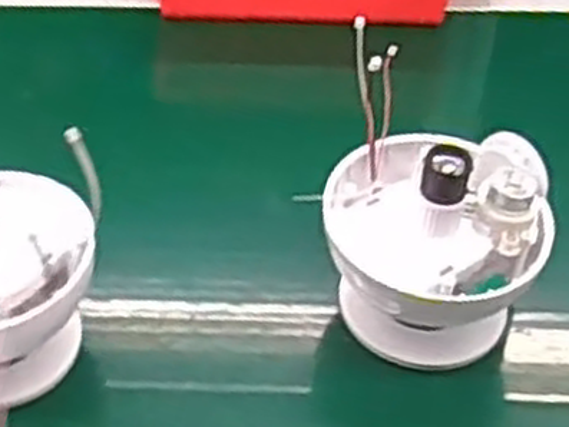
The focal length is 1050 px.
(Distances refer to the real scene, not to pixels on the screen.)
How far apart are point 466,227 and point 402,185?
0.140 feet

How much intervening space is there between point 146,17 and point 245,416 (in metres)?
0.340

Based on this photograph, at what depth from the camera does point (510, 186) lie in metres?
0.546

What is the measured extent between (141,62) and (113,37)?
0.029 metres

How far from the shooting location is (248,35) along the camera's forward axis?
818 millimetres

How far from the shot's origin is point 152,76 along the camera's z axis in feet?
2.752

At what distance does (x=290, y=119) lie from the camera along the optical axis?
829mm

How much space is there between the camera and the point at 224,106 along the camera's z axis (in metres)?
0.839

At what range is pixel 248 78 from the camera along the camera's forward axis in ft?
2.723

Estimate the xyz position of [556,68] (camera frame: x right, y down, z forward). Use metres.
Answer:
(0.224, -0.121, 0.885)

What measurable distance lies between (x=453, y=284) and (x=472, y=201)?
51 mm

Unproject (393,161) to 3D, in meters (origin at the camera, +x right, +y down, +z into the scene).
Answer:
(0.061, -0.030, 0.596)

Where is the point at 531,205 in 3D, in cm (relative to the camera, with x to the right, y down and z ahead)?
(12.5, -0.4, 54.9)

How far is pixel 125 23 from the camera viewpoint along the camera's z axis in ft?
2.714

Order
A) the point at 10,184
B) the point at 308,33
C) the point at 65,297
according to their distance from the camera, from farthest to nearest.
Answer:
1. the point at 308,33
2. the point at 10,184
3. the point at 65,297

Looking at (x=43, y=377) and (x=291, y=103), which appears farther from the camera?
(x=291, y=103)

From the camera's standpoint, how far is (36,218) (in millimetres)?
559

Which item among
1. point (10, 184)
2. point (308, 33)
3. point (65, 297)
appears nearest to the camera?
point (65, 297)

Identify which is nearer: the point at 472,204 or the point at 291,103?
the point at 472,204

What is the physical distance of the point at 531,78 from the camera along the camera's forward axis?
0.890m

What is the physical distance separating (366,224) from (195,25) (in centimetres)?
32.6

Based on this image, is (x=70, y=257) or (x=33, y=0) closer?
(x=70, y=257)

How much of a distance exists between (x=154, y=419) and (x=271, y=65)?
1.018 feet
